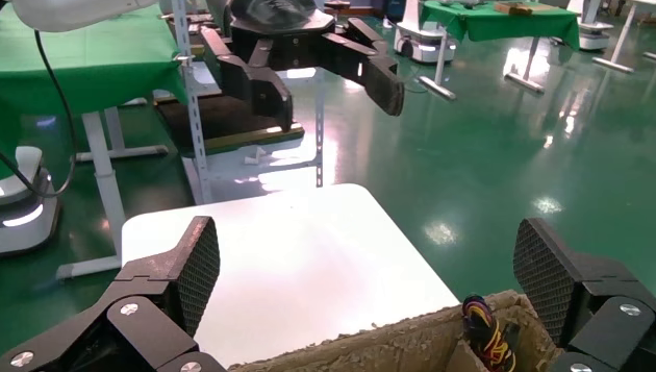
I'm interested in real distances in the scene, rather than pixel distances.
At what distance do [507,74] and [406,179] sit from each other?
83.43 inches

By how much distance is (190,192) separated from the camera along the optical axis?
7.119ft

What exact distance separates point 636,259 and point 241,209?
1.783 m

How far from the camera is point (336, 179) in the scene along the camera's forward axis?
240.2 cm

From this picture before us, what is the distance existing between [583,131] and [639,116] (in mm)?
662

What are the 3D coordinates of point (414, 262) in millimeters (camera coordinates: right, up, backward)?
(177, -155, -917)

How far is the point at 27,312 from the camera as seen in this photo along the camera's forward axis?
1525 mm

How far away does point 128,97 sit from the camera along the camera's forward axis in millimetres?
1337

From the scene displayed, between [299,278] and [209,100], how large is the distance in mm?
1489

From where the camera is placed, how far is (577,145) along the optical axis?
285.1 centimetres

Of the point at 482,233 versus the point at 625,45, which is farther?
the point at 625,45

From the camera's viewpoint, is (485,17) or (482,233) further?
(485,17)

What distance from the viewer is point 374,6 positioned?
4.973m

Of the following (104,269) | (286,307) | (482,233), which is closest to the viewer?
(286,307)

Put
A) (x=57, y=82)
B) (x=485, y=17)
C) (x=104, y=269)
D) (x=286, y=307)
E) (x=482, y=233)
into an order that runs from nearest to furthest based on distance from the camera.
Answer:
1. (x=286, y=307)
2. (x=57, y=82)
3. (x=104, y=269)
4. (x=482, y=233)
5. (x=485, y=17)

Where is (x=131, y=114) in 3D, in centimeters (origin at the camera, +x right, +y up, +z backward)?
(-123.9, 45.2, -289.9)

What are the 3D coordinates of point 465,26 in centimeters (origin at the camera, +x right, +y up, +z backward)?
(95.3, 109.8, -314.7)

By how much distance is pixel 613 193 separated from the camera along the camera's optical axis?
2.379 metres

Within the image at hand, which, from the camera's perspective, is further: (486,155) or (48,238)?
(486,155)

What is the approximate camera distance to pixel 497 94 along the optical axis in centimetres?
359.4

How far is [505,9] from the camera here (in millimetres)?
3259

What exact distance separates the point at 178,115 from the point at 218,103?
219mm

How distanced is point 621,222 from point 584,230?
22.7 cm
